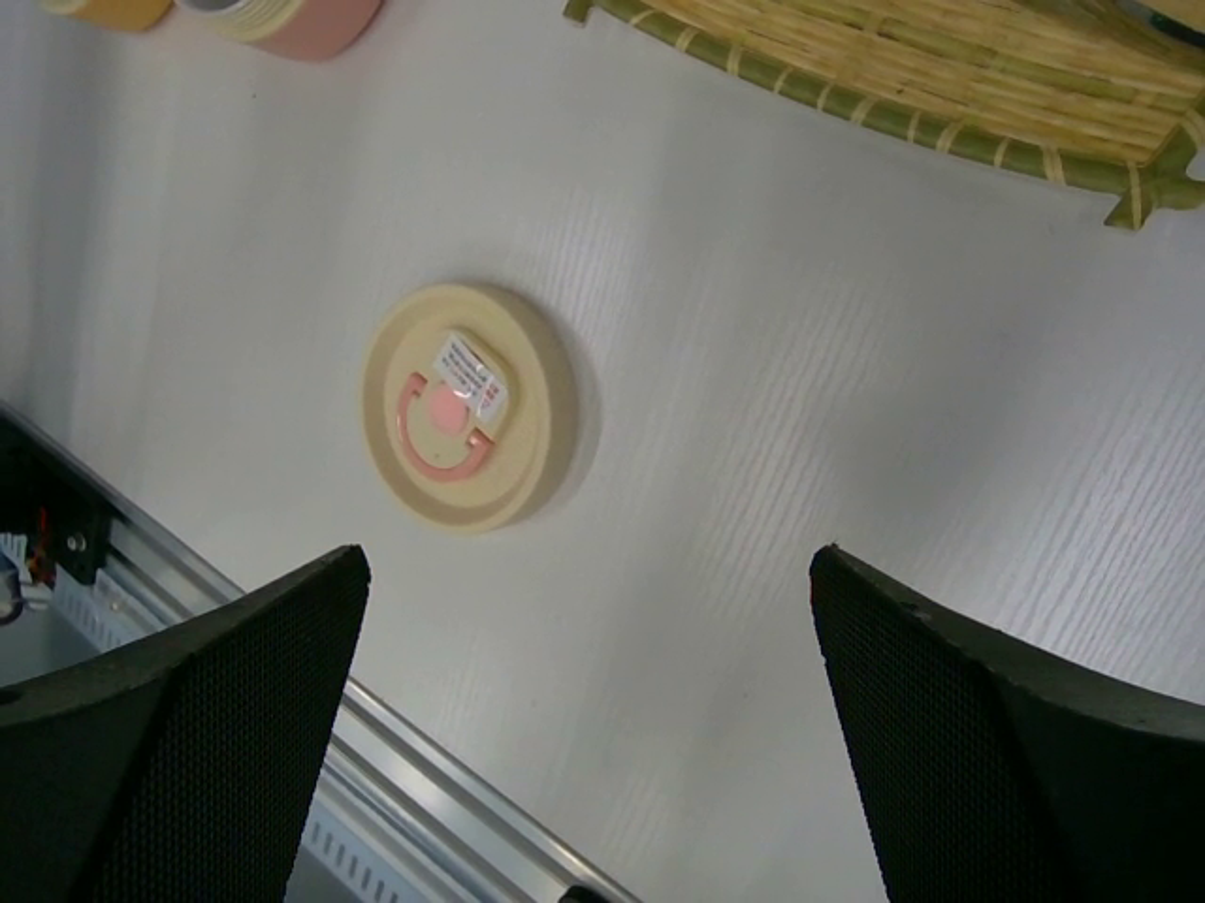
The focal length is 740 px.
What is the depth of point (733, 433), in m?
0.288
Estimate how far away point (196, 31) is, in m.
0.411
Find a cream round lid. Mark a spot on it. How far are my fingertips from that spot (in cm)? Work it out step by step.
Where the fingertips would meet: pixel (583, 558), depth ≈ 14.9 cm
Cream round lid: pixel (471, 396), depth ≈ 32.6 cm
Ahead = object depth − fingertip depth = 32.6 − 14.9 = 17.7 cm
Right of the fingertips ≈ -5.4 cm
Down from the fingertips ≈ -4.7 cm
Straight-line distance = √(ahead² + right² + down²) = √(17.7² + (-5.4)² + (-4.7)²) = 19.1 cm
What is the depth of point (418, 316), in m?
0.342
